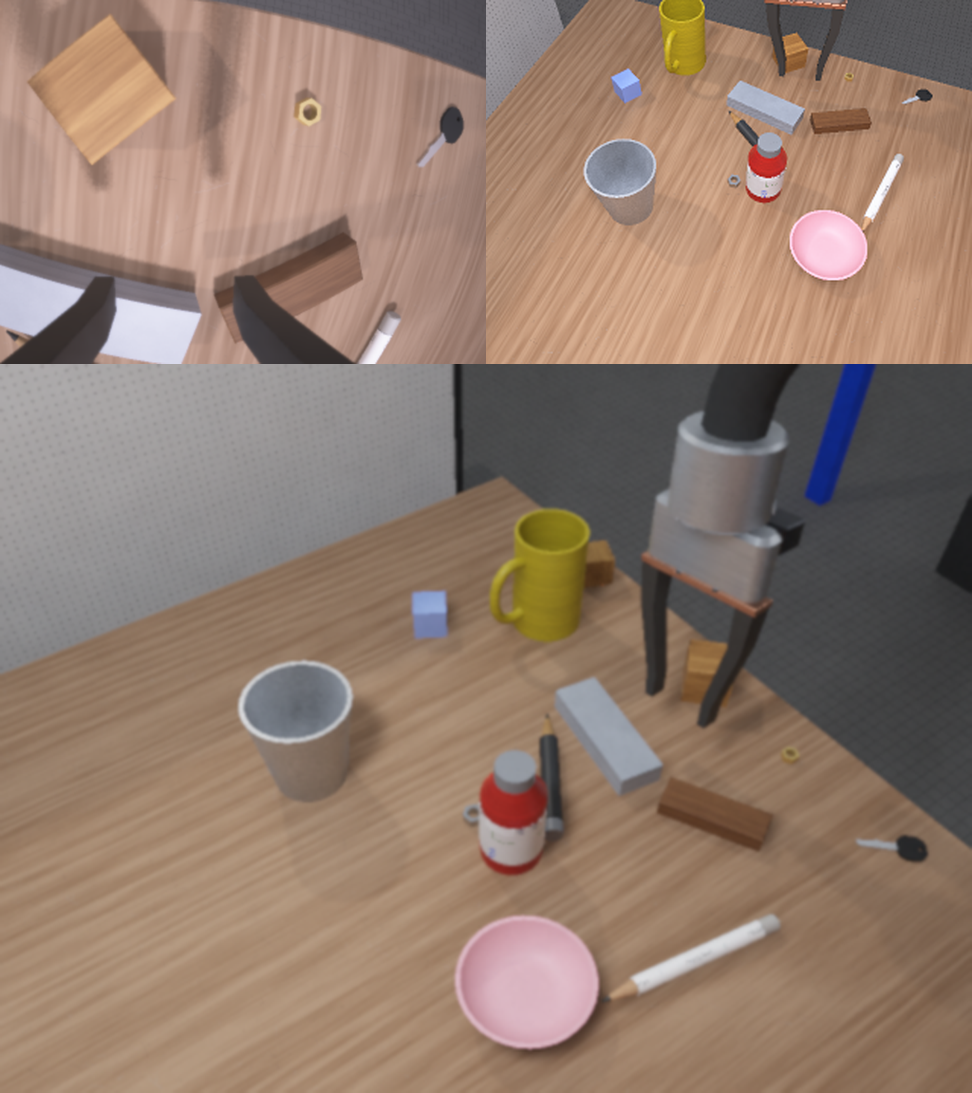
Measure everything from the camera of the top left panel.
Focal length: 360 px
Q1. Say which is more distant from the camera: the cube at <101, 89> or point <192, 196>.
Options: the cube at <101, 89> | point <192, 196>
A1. point <192, 196>

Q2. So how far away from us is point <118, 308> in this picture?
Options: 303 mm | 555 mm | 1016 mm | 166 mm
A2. 166 mm

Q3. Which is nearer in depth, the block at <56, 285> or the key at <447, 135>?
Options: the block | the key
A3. the block

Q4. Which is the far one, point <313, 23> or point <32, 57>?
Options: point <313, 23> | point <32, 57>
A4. point <313, 23>

